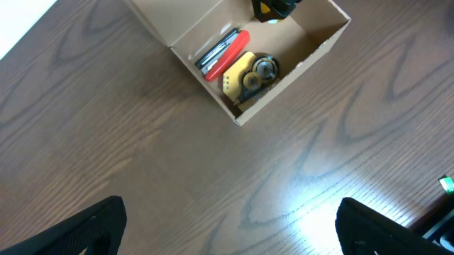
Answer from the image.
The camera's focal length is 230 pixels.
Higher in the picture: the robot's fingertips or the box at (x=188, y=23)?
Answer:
the box at (x=188, y=23)
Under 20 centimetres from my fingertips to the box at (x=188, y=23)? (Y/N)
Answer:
N
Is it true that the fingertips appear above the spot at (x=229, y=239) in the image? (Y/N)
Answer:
Y
